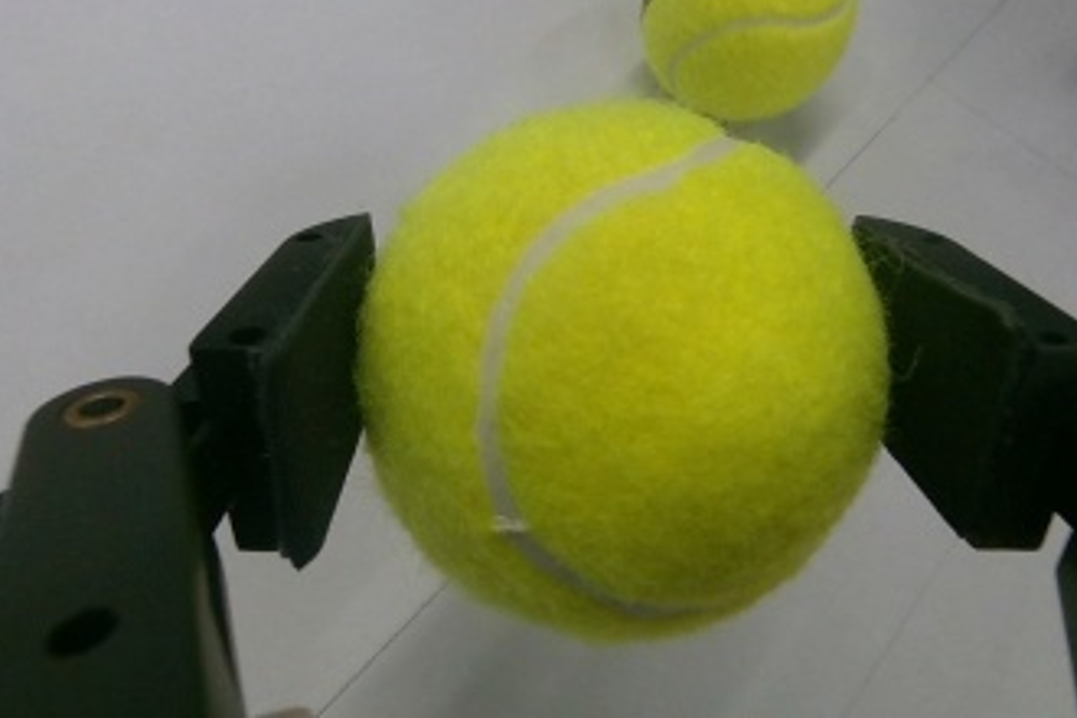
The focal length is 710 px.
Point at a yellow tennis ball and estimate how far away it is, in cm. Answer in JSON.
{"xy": [624, 367], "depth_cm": 7.5}
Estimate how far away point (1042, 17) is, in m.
0.290
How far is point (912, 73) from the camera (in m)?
0.268
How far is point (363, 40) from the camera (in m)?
0.250
